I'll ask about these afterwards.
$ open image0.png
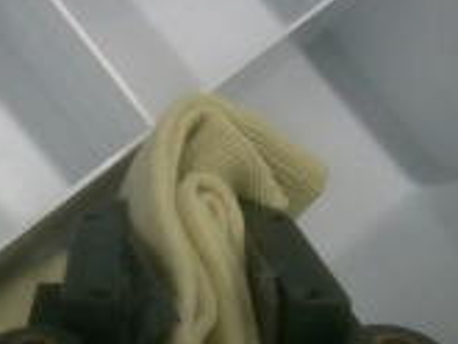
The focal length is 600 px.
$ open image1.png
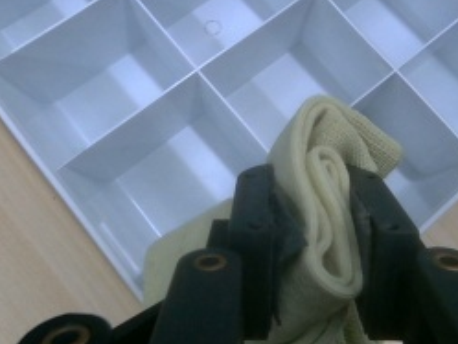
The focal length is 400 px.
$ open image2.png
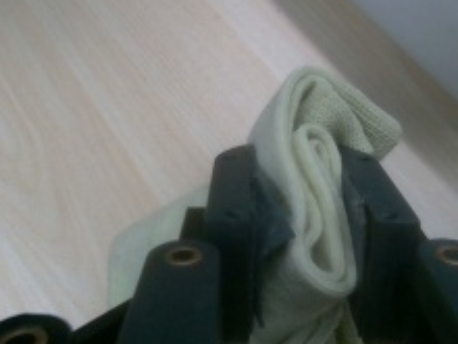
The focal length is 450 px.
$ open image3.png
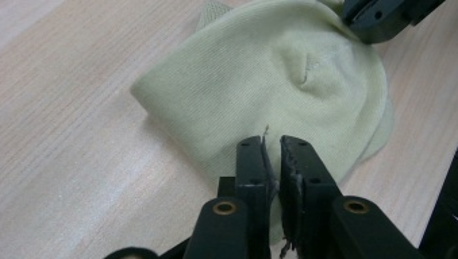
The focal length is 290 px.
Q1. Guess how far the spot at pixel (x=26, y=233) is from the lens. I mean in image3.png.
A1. The camera is 10.7 cm from the spot at pixel (x=26, y=233).

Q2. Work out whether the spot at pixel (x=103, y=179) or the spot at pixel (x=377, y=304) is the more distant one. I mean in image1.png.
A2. The spot at pixel (x=103, y=179), by depth.

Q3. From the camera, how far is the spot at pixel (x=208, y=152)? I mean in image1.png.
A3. 24.7 cm or so.

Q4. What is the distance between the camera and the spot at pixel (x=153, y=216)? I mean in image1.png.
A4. 24.1 cm.

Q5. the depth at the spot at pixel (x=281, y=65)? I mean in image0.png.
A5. It's about 18.3 cm away.

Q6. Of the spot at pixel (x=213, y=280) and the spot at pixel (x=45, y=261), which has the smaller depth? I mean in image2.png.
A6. The spot at pixel (x=213, y=280) is the nearer one.

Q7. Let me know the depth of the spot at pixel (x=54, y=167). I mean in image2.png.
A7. Approximately 22.4 cm.

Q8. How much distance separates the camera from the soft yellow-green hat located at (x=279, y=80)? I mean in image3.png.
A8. Around 11.4 cm.

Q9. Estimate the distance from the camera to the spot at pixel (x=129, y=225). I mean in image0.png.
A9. I'd estimate 9.5 cm.

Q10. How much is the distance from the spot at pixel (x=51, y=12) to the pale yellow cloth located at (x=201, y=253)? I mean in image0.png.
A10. Around 6.6 cm, point to point.

